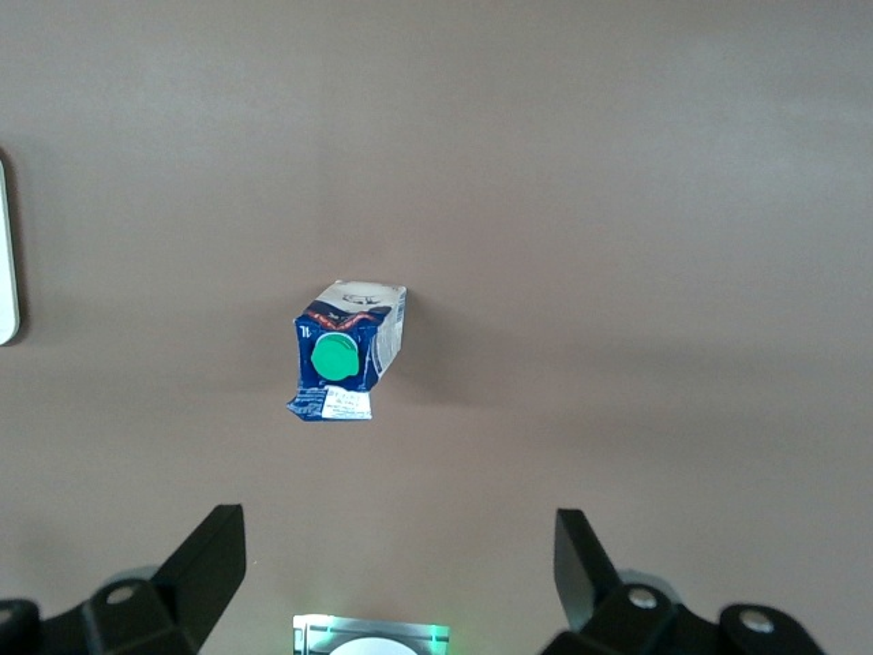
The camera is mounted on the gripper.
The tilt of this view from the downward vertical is 13°.
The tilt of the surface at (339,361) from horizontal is 9°.
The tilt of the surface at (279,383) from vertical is 90°.
